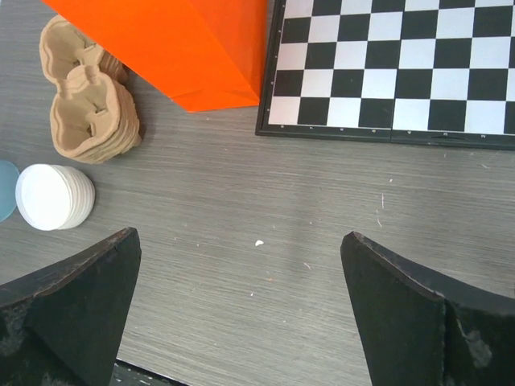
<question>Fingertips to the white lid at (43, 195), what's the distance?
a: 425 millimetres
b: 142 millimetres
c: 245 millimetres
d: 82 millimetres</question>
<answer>a</answer>
